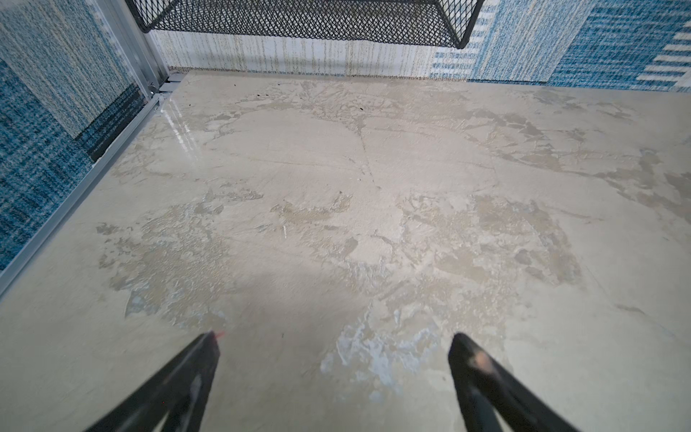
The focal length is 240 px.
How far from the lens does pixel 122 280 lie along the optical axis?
178 mm

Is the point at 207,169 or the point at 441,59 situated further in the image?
the point at 441,59

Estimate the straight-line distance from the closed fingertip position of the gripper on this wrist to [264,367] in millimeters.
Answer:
79

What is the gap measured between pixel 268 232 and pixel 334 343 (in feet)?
0.321

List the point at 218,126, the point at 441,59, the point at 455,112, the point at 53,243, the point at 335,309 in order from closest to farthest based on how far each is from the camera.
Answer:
the point at 335,309 → the point at 53,243 → the point at 218,126 → the point at 455,112 → the point at 441,59

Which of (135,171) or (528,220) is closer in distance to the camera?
(528,220)

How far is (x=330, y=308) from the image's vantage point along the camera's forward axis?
17.1 cm

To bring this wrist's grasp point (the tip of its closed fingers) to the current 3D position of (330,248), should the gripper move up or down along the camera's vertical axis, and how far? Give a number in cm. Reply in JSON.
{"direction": "up", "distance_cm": 2.1}

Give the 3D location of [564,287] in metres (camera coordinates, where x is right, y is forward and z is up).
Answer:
(0.177, 0.184, -0.056)

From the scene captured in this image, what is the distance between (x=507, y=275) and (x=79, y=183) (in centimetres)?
45.7

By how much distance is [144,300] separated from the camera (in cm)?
17.0

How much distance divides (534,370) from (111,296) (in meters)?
0.286

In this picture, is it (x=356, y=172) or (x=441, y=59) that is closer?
(x=356, y=172)

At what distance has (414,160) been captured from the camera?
26.4 cm

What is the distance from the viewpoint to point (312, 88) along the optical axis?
0.347 metres

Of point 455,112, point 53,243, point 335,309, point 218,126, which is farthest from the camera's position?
point 455,112

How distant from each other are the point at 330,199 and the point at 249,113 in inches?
6.63

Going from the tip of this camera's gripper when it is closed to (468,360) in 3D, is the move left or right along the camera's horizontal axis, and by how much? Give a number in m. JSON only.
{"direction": "right", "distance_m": 0.046}

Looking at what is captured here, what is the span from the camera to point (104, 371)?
0.145m

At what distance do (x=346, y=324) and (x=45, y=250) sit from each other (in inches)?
9.46

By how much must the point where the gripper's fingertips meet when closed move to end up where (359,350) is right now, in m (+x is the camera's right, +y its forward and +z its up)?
(0.018, 0.061, -0.034)

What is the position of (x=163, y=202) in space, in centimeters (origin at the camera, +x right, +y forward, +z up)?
(-15.4, 22.1, 0.5)

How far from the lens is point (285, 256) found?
0.192 metres

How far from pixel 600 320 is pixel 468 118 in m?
0.232

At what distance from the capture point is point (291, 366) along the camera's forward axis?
15.0cm

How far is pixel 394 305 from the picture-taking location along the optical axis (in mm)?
173

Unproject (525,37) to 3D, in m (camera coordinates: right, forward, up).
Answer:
(0.285, 0.356, 0.236)
